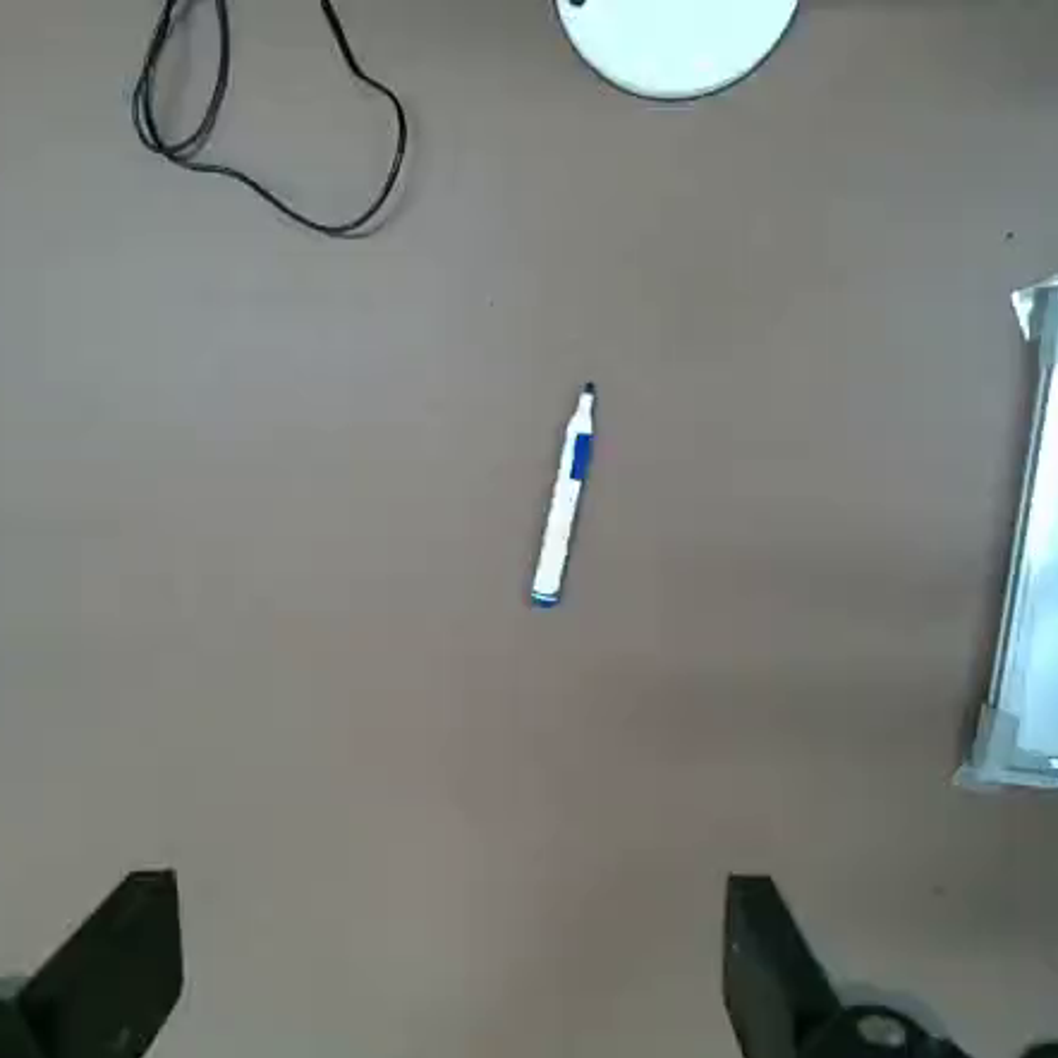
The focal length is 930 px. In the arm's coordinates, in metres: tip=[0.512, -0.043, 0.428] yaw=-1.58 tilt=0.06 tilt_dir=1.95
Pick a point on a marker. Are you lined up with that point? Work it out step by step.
Marker: pixel (580, 429)
Spot straight below the gripper: (544, 568)
Error right in the image ≈ 0.022 m
Error up in the image ≈ 0.083 m
Image right, in the arm's axes = (cos(yaw), sin(yaw)) = (cos(-1.58), sin(-1.58)) = (-0.009, -1.000)
Image up, in the arm's axes = (-sin(yaw), cos(yaw)) = (1.000, -0.009)
Move = error right × image right + error up × image up = 0.022 × (-0.009, -1.000) + 0.083 × (1.000, -0.009) = (0.083, -0.023) m
New position = tip + move = (0.512, -0.043) + (0.083, -0.023) = (0.595, -0.066) m
Distance to move = √(0.083² + (-0.023)²) = 0.086 m
Lined up (within 0.02 m)? 0.086 ≥ 0.02, so no
